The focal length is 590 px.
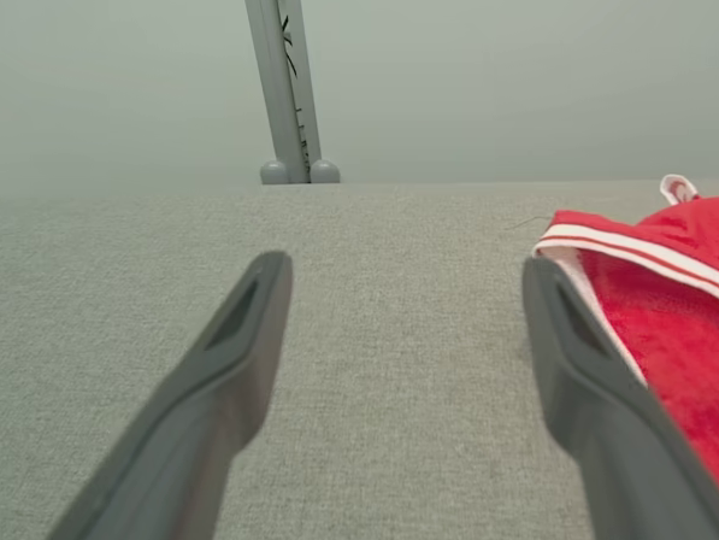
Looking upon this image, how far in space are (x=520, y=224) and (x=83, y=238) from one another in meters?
0.315

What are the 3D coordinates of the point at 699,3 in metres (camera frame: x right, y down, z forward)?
(0.374, -0.295, 0.599)

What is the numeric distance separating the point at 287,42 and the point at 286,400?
55.2 centimetres

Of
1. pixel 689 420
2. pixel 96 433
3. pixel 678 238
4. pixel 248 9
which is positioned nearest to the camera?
pixel 689 420

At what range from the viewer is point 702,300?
235 millimetres

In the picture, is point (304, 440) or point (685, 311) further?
point (304, 440)

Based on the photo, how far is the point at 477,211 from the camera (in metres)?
0.430

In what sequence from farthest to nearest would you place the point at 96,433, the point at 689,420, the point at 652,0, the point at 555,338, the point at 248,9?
the point at 248,9
the point at 652,0
the point at 96,433
the point at 689,420
the point at 555,338

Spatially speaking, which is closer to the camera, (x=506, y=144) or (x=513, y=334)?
(x=513, y=334)

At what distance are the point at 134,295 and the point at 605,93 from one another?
57.6 cm

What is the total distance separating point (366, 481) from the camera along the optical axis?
25.1cm

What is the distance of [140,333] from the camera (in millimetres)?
341

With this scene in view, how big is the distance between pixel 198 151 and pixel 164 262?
46.4 cm

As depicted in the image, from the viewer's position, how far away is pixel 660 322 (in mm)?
240

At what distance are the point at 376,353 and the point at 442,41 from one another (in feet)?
1.615

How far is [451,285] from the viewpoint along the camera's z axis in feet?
1.138

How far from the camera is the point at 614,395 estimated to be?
7.6cm

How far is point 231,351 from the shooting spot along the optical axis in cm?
8.6

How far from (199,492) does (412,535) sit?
181 mm

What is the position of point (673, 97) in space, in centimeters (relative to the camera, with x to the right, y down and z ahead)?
(37.7, -20.8, 66.5)

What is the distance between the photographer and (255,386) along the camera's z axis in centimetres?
8.8

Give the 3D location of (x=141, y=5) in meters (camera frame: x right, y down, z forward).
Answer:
(-0.261, -0.320, 0.716)

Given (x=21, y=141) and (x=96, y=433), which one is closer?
(x=96, y=433)
